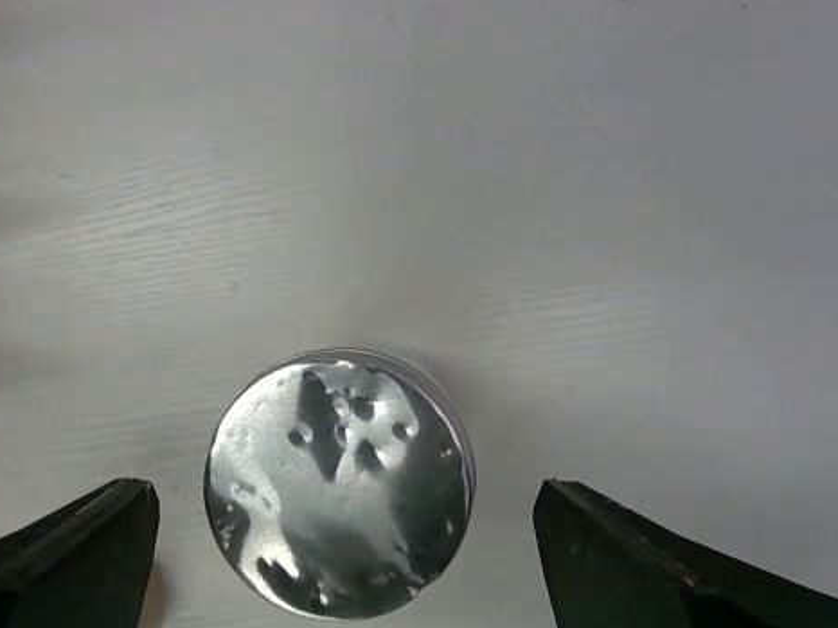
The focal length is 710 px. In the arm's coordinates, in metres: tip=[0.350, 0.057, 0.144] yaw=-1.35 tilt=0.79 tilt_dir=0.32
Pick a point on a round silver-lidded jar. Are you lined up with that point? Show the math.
Round silver-lidded jar: at (338, 470)
Spot straight below the gripper: (342, 495)
Error right in the picture: about -0.001 m
Error up in the picture: about 0.006 m
Picture right, in the arm's axes = (cos(yaw), sin(yaw)) = (cos(-1.35), sin(-1.35)) = (0.219, -0.976)
Picture up, in the arm's axes = (-sin(yaw), cos(yaw)) = (0.976, 0.219)
Move = error right * picture right + error up * picture up = -0.001 * (0.219, -0.976) + 0.006 * (0.976, 0.219) = (0.006, 0.002) m
New position = tip + move = (0.350, 0.057) + (0.006, 0.002) = (0.356, 0.059) m
Length of the move = sqrt(0.006^2 + 0.002^2) = 0.006 m
Lined up (within 0.02 m)? 0.006 < 0.02, so yes
